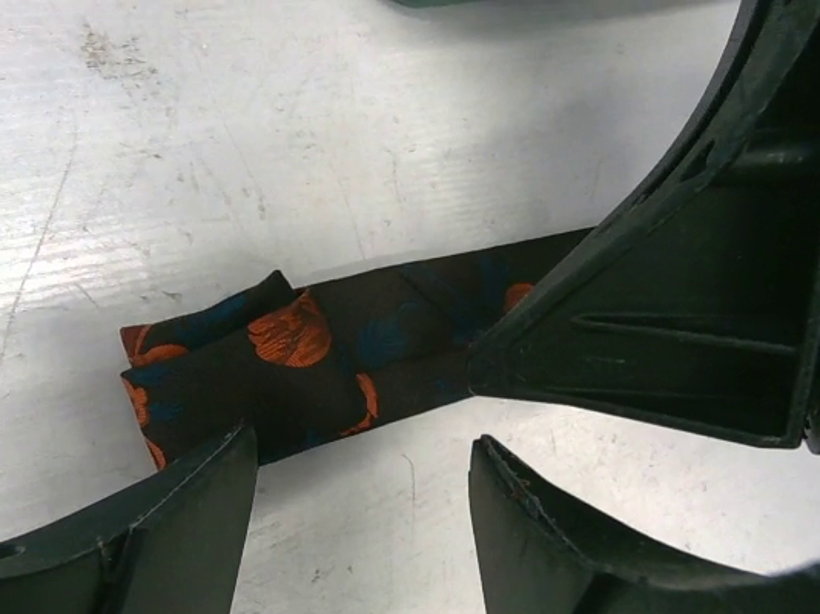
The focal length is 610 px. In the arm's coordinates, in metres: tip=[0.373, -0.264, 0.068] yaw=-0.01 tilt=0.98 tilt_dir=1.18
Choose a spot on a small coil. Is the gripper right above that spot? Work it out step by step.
Small coil: pixel (238, 376)
Spot straight below the gripper: (299, 429)
Gap right in the picture ≈ -0.019 m
Gap up in the picture ≈ 0.017 m
Picture right, in the arm's axes = (cos(yaw), sin(yaw)) = (cos(-0.01), sin(-0.01)) = (1.000, -0.010)
Picture up, in the arm's axes = (-sin(yaw), cos(yaw)) = (0.010, 1.000)
Move = gap right * picture right + gap up * picture up = -0.019 * (1.000, -0.010) + 0.017 * (0.010, 1.000) = (-0.019, 0.017) m
Goal = tip + move = (0.373, -0.264) + (-0.019, 0.017) = (0.354, -0.247) m
Distance to move = sqrt((-0.019)^2 + 0.017^2) = 0.025 m
Lined up (within 0.02 m)? 0.025 >= 0.02, so no
